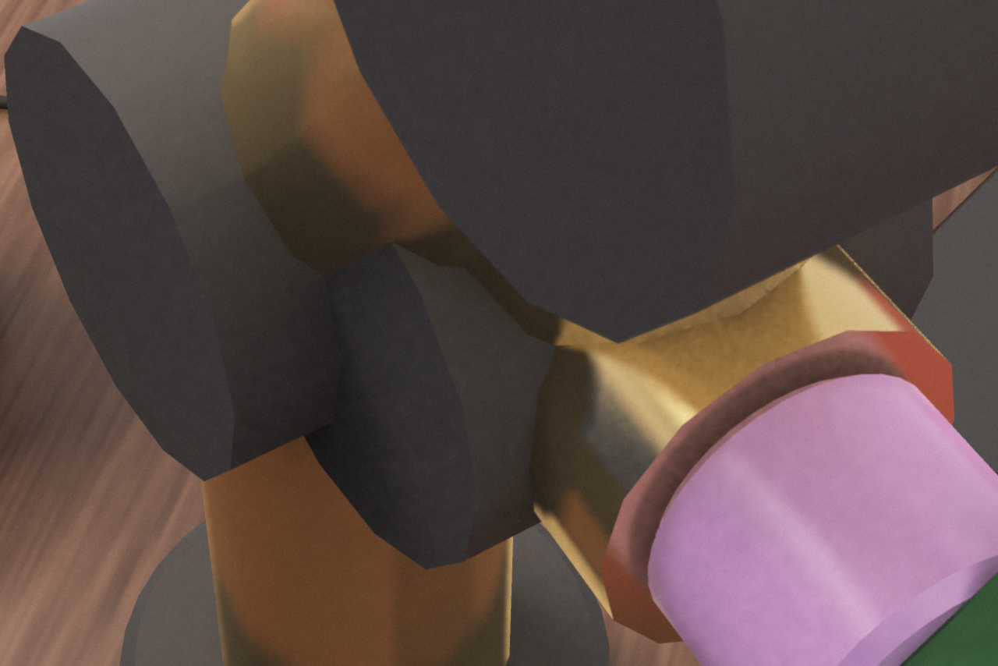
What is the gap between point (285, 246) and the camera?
394mm

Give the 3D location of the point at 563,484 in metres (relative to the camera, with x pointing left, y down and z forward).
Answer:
(-0.010, 0.024, 0.374)

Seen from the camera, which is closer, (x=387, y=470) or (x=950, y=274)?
(x=387, y=470)

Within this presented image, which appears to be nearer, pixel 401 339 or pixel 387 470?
pixel 401 339

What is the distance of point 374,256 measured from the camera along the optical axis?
374 millimetres

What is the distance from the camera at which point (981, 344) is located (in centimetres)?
66.4

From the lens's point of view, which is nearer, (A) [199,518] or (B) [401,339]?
(B) [401,339]

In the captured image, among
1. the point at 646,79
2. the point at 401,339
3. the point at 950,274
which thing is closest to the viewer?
the point at 646,79

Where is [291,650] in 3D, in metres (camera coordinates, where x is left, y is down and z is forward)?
(0.045, 0.068, 0.507)

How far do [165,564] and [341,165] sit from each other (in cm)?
24.2

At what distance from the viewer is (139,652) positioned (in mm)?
556

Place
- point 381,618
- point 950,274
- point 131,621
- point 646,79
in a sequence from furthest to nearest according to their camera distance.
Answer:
1. point 950,274
2. point 131,621
3. point 381,618
4. point 646,79

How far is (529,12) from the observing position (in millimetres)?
248

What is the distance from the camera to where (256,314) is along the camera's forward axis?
0.394 metres

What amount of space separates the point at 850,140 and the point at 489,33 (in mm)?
46

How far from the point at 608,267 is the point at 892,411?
11.4 centimetres

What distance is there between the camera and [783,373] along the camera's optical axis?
0.358m

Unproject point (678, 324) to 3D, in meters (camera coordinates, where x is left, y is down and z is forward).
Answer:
(-0.027, -0.001, 0.358)

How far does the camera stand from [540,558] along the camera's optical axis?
57.6 cm

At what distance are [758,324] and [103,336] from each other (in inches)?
5.93

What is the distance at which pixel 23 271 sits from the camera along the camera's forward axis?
69.0 centimetres

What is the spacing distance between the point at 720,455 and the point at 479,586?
6.28 inches
